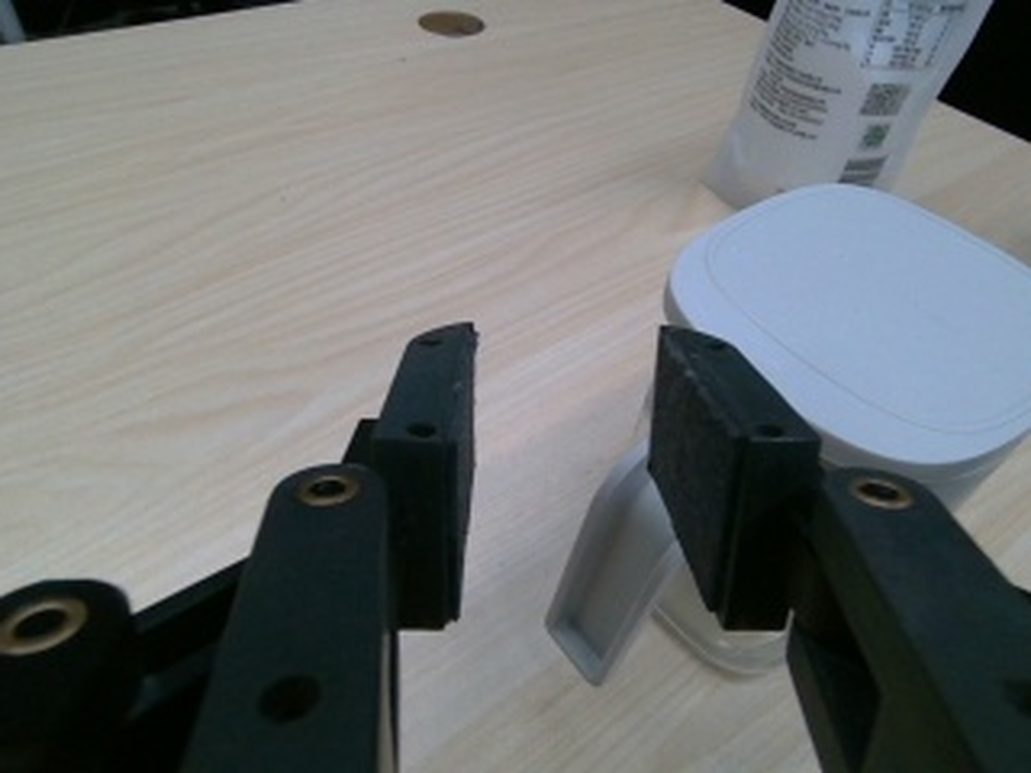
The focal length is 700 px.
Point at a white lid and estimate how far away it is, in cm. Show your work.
Location: (916, 343)
Endpoints: (754, 207), (1018, 438)
Size in pixels = sqrt((1018 - 754)^2 + (438 - 207)^2) = 351 px
True size ≈ 7.3 cm
Depth = focal length * true size / size in pixels = 700 * 7.3 / 351 = 14.6 cm
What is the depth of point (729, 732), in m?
0.19
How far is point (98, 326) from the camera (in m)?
0.27
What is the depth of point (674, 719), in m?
0.20
